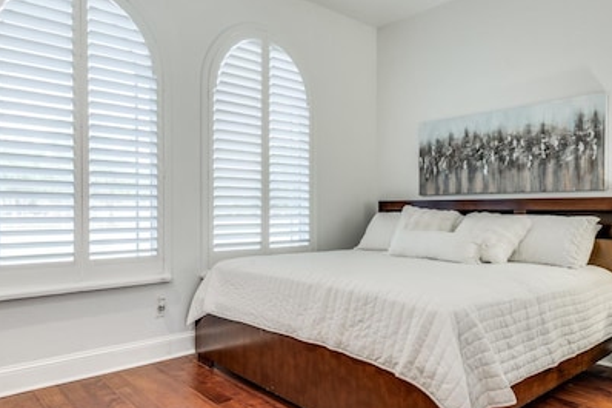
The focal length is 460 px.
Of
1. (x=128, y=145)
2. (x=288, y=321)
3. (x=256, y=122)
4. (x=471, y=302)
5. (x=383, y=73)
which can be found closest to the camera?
(x=471, y=302)

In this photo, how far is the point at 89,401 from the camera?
7.70 ft

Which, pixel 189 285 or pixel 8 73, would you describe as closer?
pixel 8 73

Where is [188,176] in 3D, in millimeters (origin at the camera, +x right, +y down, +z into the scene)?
(-826, -190, 3169)

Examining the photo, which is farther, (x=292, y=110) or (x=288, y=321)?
(x=292, y=110)

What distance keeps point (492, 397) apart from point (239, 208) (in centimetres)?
222

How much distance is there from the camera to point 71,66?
8.66 ft

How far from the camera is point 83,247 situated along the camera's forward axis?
2666 millimetres

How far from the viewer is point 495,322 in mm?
1902

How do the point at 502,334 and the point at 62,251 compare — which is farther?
the point at 62,251

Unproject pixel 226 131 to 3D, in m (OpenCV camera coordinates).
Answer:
(-0.59, -0.53, 3.39)

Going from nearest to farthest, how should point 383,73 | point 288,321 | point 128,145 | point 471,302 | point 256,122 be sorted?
point 471,302, point 288,321, point 128,145, point 256,122, point 383,73

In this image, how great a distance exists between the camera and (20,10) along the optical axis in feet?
8.15

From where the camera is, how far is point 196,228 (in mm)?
3209

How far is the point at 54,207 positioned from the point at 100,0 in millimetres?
1296

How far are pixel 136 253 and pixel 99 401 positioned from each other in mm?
923

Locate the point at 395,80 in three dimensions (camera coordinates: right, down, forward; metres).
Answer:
(0.83, -1.16, 4.54)

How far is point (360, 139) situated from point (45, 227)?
9.57 ft

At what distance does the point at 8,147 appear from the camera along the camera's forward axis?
241 cm

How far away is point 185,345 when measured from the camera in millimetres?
3154

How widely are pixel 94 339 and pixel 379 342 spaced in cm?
184

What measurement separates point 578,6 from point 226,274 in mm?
3021

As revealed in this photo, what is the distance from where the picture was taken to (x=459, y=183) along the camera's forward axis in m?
4.00
